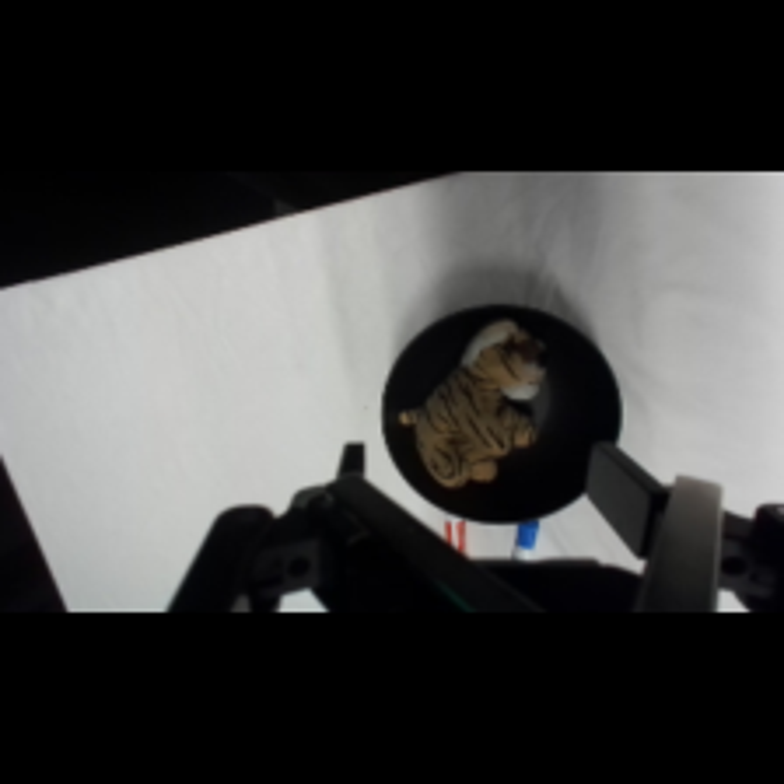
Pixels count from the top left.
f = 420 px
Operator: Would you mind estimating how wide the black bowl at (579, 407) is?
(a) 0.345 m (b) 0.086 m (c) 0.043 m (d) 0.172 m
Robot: d
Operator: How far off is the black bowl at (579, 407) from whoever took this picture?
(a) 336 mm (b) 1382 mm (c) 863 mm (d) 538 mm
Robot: a
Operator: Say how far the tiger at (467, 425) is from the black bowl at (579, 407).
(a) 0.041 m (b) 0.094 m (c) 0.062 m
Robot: b
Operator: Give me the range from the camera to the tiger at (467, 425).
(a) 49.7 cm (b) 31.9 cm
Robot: b
